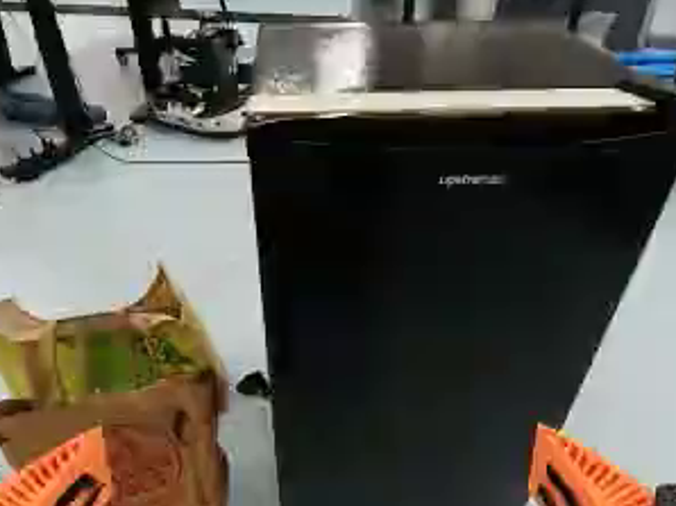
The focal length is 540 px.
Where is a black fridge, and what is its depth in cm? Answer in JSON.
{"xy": [443, 327], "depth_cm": 70.1}
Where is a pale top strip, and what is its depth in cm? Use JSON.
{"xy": [452, 105], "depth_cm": 56.3}
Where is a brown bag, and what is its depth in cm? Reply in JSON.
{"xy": [150, 457], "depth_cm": 94.3}
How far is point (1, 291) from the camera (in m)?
1.638
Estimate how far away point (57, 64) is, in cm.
209.7
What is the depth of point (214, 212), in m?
1.999
